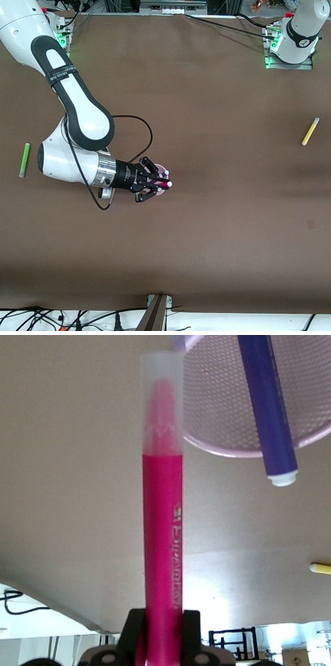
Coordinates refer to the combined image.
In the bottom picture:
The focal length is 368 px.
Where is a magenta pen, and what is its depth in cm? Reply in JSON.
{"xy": [160, 525], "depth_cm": 13.3}
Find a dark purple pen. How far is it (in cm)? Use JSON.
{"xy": [264, 388], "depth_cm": 16.0}
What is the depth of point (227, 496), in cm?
43.0
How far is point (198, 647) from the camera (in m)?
0.13
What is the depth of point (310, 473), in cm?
39.5
